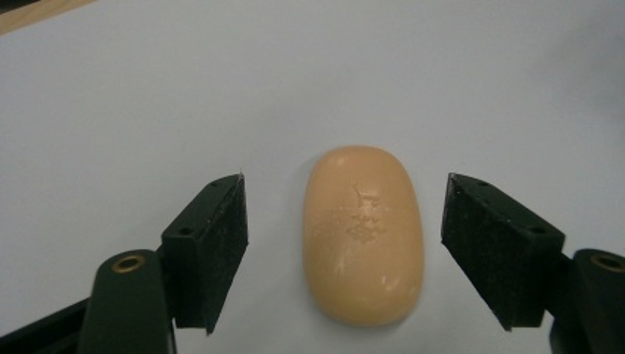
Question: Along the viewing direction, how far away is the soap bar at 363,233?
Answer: 15 cm.

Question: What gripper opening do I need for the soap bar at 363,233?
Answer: Roughly 6 cm.

